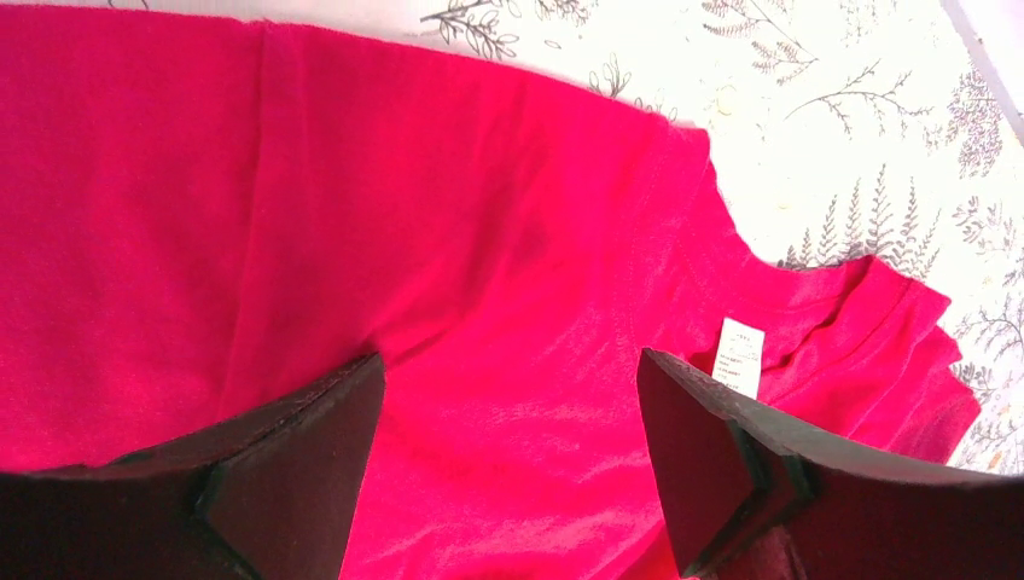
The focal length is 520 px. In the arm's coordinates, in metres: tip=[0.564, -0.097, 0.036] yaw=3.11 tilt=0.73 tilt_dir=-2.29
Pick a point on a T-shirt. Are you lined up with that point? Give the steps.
T-shirt: at (300, 196)
Going straight down, the gripper lands at: (486, 344)
Gap right in the image ≈ -0.048 m
Gap up in the image ≈ 0.049 m
Image right, in the arm's axes = (cos(yaw), sin(yaw)) = (cos(3.11), sin(3.11)) = (-1.000, 0.032)
Image up, in the arm's axes = (-sin(yaw), cos(yaw)) = (-0.032, -1.000)
Move = gap right × image right + gap up × image up = -0.048 × (-1.000, 0.032) + 0.049 × (-0.032, -1.000) = (0.046, -0.051) m
Target = tip + move = (0.564, -0.097) + (0.046, -0.051) = (0.610, -0.148) m
Distance to move = √(0.046² + (-0.051)²) = 0.069 m
Lined up (within 0.02 m)? 0.069 ≥ 0.02, so no
